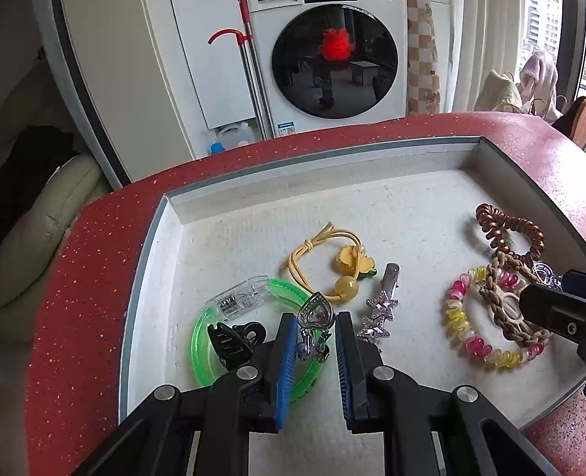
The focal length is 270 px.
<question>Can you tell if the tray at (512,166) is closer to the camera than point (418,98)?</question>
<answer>yes</answer>
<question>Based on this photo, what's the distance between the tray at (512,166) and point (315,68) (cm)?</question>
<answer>~94.0 cm</answer>
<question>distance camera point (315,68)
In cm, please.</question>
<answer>Somewhere near 89.5 cm.</answer>
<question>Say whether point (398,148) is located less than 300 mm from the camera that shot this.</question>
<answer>yes</answer>
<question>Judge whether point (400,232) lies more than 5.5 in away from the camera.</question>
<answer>yes</answer>
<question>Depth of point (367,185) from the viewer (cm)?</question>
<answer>That's 21.9 cm.</answer>
